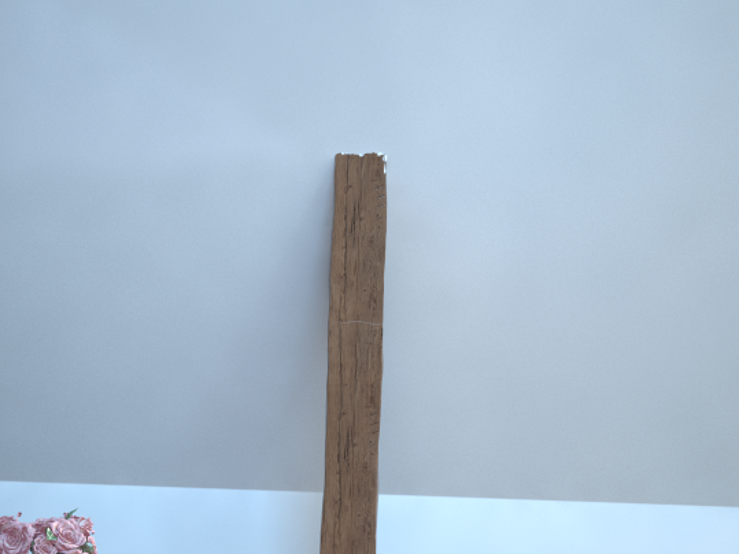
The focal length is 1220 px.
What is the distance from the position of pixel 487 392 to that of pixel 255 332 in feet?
2.47

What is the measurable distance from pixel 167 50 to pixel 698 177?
1505 mm

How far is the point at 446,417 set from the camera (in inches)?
153

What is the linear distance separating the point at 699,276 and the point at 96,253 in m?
1.78

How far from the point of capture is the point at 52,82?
336 cm

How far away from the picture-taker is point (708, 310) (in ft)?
12.1

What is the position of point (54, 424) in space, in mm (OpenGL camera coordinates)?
(-1033, -481, -3903)

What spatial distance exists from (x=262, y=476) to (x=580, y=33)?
1731 mm

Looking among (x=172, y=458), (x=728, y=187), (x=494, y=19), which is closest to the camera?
(x=494, y=19)

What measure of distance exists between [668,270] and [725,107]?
1.65 feet

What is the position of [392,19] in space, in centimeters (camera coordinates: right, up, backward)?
(6, 67, -328)

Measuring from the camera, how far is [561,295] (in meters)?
3.67

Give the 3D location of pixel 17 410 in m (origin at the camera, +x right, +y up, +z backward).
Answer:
(-1.15, -0.43, -3.88)

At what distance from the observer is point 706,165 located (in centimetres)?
347

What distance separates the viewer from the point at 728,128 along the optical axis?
11.2ft

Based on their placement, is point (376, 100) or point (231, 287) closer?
point (376, 100)

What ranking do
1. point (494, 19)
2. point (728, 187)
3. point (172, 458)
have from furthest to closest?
point (172, 458)
point (728, 187)
point (494, 19)

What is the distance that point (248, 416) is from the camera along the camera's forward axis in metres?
3.88

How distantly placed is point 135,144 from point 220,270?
46 cm

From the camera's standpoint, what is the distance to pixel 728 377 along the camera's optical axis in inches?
150

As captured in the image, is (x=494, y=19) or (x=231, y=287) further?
(x=231, y=287)

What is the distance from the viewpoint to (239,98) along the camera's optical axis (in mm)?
3378
